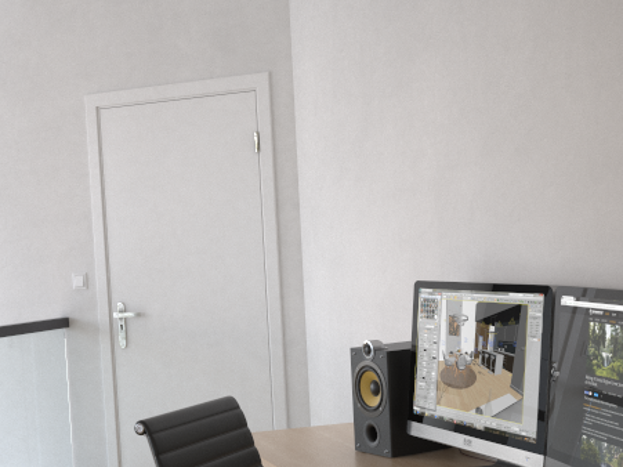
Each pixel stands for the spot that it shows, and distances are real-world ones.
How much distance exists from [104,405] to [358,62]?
2.21 meters

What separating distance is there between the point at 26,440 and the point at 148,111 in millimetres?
1598

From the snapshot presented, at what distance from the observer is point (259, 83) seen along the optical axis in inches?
208

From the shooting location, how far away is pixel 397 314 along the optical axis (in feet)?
13.9

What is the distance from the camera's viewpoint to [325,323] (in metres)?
4.99

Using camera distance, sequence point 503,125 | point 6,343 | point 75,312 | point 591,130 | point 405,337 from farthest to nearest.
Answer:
point 75,312, point 6,343, point 405,337, point 503,125, point 591,130

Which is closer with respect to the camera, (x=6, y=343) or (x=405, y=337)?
(x=405, y=337)

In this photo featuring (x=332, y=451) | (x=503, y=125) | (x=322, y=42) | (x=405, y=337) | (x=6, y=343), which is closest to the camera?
(x=503, y=125)

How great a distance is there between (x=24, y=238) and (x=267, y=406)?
1524 millimetres

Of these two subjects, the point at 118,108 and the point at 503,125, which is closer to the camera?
the point at 503,125

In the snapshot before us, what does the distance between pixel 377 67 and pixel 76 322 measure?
2223mm

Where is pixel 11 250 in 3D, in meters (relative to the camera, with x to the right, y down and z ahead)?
(-1.47, 0.08, 5.94)

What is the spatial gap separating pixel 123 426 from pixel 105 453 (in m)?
0.18

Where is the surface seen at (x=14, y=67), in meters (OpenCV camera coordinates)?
(-1.43, -0.80, 5.90)

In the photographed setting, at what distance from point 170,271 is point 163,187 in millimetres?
381

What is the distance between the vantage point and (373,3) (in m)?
4.33

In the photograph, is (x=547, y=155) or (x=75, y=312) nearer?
(x=547, y=155)

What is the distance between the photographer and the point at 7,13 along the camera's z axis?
19.4 ft

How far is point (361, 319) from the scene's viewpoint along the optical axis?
459 centimetres

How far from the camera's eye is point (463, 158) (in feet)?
12.1

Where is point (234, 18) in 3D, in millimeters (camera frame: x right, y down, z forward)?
(-336, -922, 5352)

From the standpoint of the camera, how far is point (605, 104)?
2.96 m

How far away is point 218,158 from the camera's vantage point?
540 cm
